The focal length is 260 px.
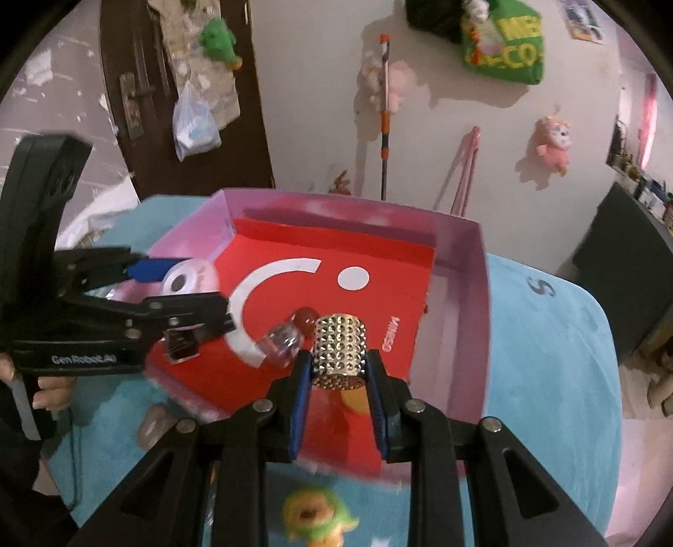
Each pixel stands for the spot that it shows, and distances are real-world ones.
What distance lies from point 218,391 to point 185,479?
6.54 inches

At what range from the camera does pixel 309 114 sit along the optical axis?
1052mm

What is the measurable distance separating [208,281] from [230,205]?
0.204 meters

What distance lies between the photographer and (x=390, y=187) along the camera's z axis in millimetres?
1200

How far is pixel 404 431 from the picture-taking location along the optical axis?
68 millimetres

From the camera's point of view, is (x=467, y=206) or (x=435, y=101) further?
(x=467, y=206)

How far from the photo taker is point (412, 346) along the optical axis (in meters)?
0.208

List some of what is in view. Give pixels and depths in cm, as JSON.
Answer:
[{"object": "gold studded cylinder", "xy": [341, 349], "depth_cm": 11.1}, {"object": "turquoise cover", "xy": [547, 378], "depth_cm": 17.2}, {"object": "red floor", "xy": [378, 301], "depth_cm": 24.3}, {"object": "red-brown cap", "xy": [306, 319], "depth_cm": 21.2}]

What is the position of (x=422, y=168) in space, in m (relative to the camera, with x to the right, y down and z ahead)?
(0.397, -0.579, 1.060)

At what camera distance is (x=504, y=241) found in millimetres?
1138

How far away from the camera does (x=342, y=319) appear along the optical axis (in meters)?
0.118

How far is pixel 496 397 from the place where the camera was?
0.563ft

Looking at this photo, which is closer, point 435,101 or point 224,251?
point 224,251

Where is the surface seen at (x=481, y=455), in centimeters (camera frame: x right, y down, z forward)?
(4.1, 4.6, 5.4)

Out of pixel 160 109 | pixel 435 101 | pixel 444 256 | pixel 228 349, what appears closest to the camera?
pixel 228 349

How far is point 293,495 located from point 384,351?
133mm

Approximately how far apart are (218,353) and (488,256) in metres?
0.326

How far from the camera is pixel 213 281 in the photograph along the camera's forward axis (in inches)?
6.01
